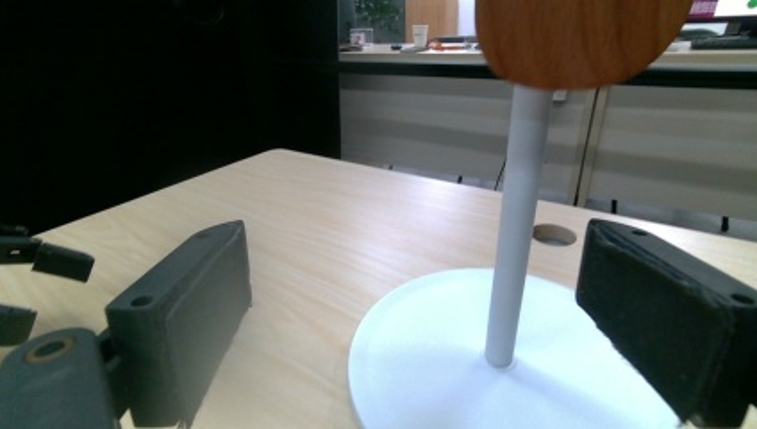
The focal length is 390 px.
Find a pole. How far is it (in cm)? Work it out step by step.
Pixel: (518, 222)
Opposite edges: (498, 225), (533, 229)
Size in pixels = sqrt((533 - 498)^2 + (229 - 225)^2) = 35 px
Actual size: about 1.9 cm
Depth = focal length * actual size / size in pixels = 390 * 1.9 / 35 = 21.2 cm
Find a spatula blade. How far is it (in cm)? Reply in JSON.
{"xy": [579, 34], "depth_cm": 15.2}
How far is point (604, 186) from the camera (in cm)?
147.8
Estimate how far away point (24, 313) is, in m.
0.231
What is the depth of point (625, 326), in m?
0.082
